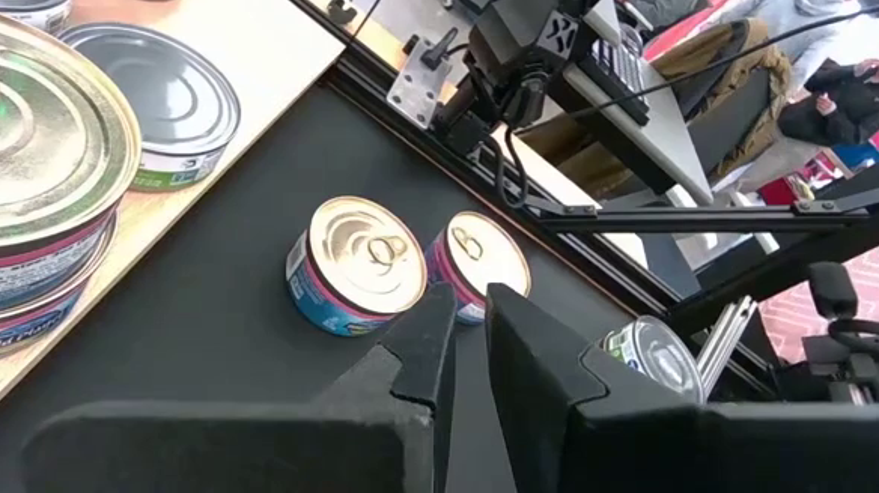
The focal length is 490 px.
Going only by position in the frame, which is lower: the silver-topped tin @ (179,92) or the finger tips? In the frame, the finger tips appear lower than the silver-topped tin @ (179,92).
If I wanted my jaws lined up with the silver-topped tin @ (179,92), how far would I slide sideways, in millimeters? Just about 133 mm left.
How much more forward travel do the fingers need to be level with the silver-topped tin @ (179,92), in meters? Roughly 0.157 m.
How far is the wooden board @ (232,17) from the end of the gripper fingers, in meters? roughly 0.342 m
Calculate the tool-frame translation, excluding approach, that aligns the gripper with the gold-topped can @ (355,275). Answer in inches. Move the gripper 2.0 in left and 2.8 in down.
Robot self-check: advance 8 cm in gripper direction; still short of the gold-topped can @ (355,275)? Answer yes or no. Yes.
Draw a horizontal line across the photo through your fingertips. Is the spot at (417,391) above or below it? The spot at (417,391) appears below the fingertips in the photo.
